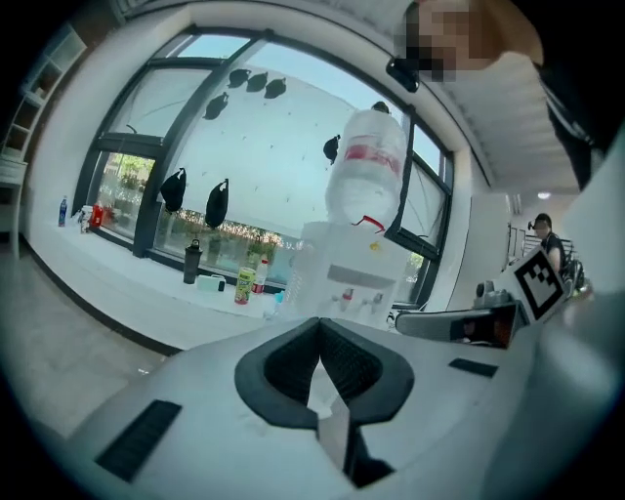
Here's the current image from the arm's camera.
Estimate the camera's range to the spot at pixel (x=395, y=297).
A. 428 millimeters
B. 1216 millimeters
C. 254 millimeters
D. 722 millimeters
A.
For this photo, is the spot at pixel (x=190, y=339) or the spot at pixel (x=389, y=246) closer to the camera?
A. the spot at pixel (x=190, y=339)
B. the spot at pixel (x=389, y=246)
B.
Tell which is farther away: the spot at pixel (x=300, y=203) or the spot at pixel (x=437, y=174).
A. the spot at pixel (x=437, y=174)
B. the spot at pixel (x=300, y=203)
A.
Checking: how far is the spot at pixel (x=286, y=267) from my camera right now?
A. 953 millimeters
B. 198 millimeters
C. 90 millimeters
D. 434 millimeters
A.
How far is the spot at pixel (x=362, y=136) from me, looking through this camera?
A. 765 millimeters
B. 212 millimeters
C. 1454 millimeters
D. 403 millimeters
D.
